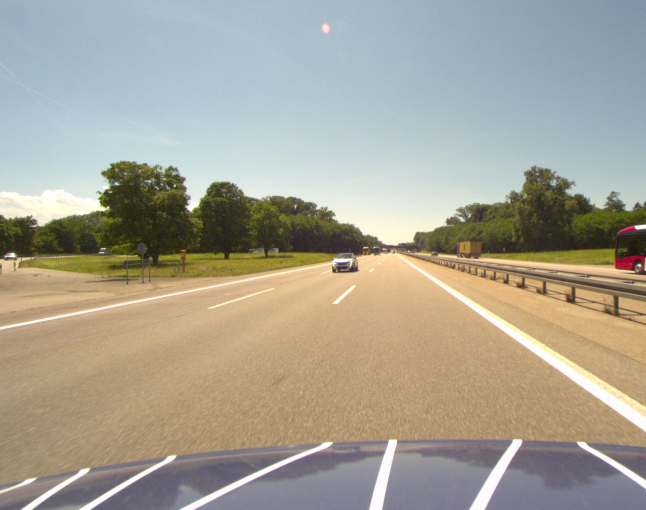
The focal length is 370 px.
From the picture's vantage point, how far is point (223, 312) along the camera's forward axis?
39.1 feet

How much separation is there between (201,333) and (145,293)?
1279cm

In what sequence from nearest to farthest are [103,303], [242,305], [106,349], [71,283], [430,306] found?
[106,349] < [430,306] < [242,305] < [103,303] < [71,283]

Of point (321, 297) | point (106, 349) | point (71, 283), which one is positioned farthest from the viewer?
point (71, 283)

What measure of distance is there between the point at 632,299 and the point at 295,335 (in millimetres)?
6731

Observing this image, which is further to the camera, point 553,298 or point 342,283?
point 342,283

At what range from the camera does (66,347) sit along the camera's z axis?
8414mm

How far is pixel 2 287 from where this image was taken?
87.5ft

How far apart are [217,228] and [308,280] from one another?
6309 cm

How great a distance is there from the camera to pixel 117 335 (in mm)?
9353

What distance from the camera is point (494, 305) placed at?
9.83m

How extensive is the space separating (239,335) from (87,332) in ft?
13.1

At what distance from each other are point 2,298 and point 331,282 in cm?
1494

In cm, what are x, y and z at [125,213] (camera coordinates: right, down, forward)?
(-2172, -474, 4733)

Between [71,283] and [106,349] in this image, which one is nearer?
[106,349]

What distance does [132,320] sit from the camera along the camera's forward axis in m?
11.3

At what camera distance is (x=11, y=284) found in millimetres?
28193

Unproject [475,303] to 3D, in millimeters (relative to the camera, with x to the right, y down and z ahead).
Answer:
(4653, 1456, 10410)

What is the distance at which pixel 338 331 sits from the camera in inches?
310

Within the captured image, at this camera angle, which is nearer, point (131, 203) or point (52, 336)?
point (52, 336)

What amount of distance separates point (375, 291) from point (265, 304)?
450 cm

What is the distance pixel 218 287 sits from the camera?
828 inches

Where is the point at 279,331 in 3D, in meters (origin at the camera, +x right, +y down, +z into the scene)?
(-0.85, 1.67, 8.39)
